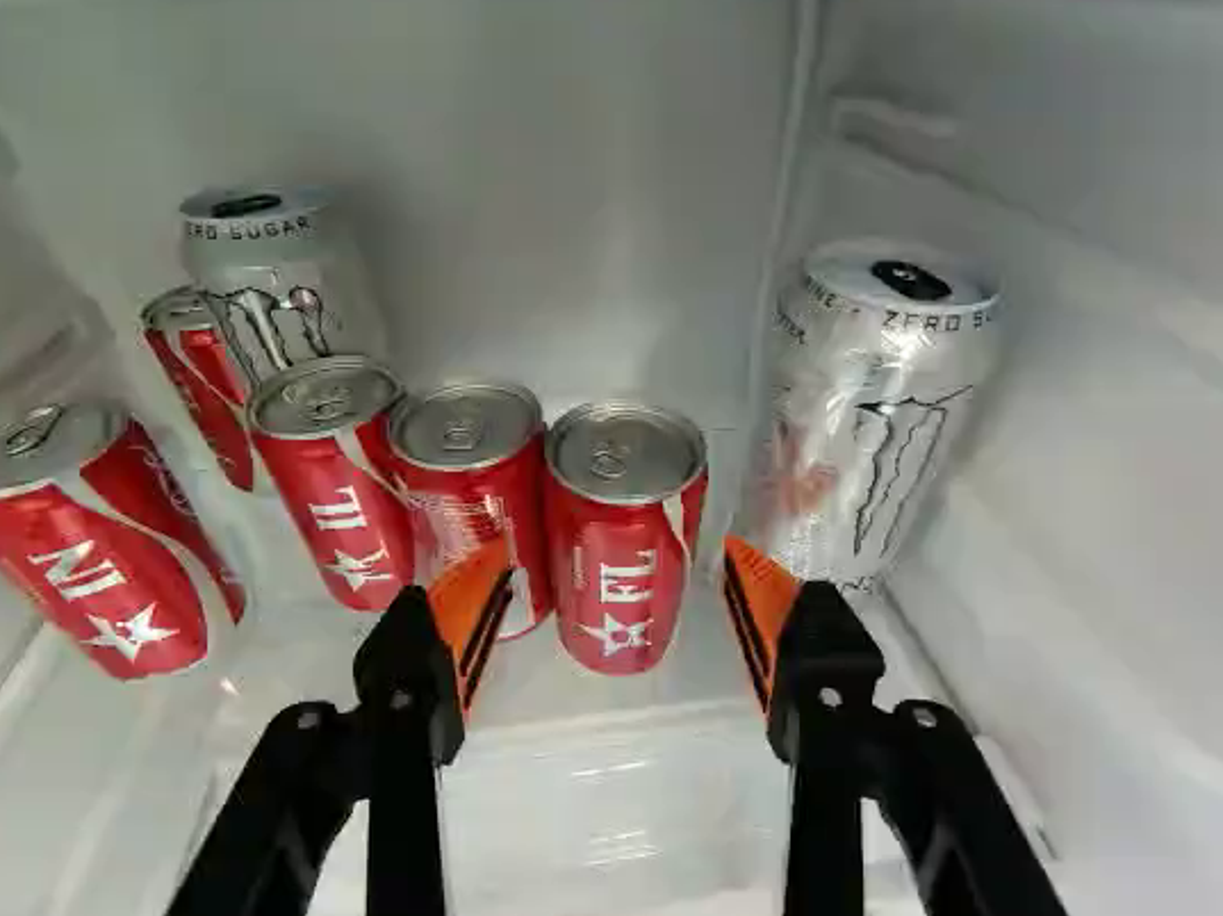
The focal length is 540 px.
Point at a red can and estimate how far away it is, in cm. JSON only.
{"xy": [625, 529], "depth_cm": 17.0}
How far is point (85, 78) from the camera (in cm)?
22.8
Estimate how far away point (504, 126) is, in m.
0.267
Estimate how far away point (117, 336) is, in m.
0.289
